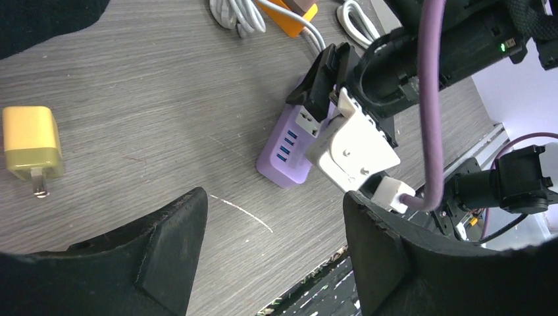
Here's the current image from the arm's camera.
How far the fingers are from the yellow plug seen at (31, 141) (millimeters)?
171 millimeters

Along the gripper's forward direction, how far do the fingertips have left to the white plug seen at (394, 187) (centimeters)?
2.4 centimeters

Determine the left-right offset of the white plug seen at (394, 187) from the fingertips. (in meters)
Right 0.079 meters

